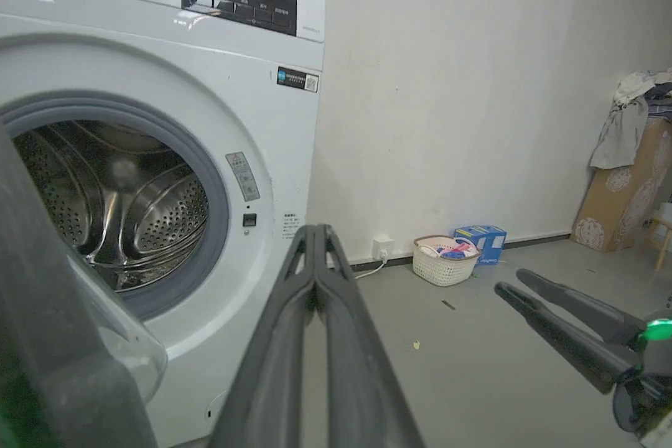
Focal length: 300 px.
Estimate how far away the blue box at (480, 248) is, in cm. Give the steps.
Actual size ≈ 20.0 cm
Opposite edges: (480, 226), (480, 264)
Apparent size = 264 - 226 = 38 px
Distance from the camera = focal length * actual size / apparent size = 300 * 20.0 / 38 = 157.9 cm
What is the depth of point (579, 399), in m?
0.799
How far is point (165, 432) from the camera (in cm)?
53.1
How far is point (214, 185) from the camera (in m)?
0.444
